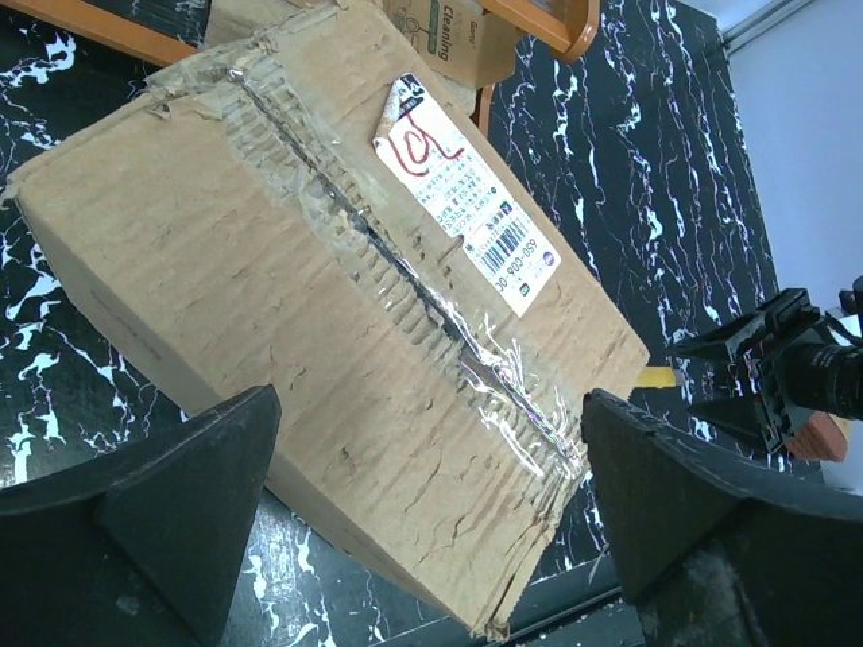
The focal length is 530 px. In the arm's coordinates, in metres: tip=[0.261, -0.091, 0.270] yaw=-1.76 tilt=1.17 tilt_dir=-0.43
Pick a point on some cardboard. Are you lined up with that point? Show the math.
Cardboard: at (190, 219)
Where the gripper would land, going straight down: (338, 413)
Offset right in the image ≈ -0.063 m
Offset up in the image ≈ 0.069 m
Image right, in the arm's axes = (cos(yaw), sin(yaw)) = (cos(-1.76), sin(-1.76)) = (-0.188, -0.982)
Image up, in the arm's axes = (-sin(yaw), cos(yaw)) = (0.982, -0.188)
Move = offset right × image right + offset up × image up = -0.063 × (-0.188, -0.982) + 0.069 × (0.982, -0.188) = (0.080, 0.049) m
Goal = tip + move = (0.261, -0.091) + (0.080, 0.049) = (0.341, -0.042) m
Length of the move = √(0.080² + 0.049²) = 0.094 m
Lined up (within 0.02 m)? 0.094 ≥ 0.02, so no
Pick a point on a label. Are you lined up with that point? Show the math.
Label: at (421, 144)
Where the gripper would land, going straight down: (338, 413)
Offset right in the image ≈ 0.033 m
Offset up in the image ≈ 0.132 m
Image right, in the arm's axes = (cos(yaw), sin(yaw)) = (cos(-1.76), sin(-1.76)) = (-0.188, -0.982)
Image up, in the arm's axes = (-sin(yaw), cos(yaw)) = (0.982, -0.188)
Move = offset right × image right + offset up × image up = 0.033 × (-0.188, -0.982) + 0.132 × (0.982, -0.188) = (0.123, -0.057) m
Goal = tip + move = (0.261, -0.091) + (0.123, -0.057) = (0.384, -0.148) m
Length of the move = √(0.123² + (-0.057)²) = 0.136 m
Lined up (within 0.02 m)? 0.136 ≥ 0.02, so no
